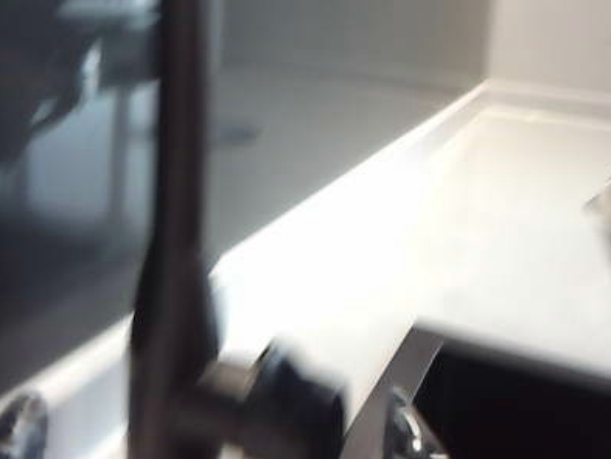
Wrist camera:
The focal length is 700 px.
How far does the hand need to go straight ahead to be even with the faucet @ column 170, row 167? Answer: 174 mm more.
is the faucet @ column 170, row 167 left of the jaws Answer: yes
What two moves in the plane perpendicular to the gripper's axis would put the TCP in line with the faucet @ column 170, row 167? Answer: Move 37 mm to the left and 66 mm down.
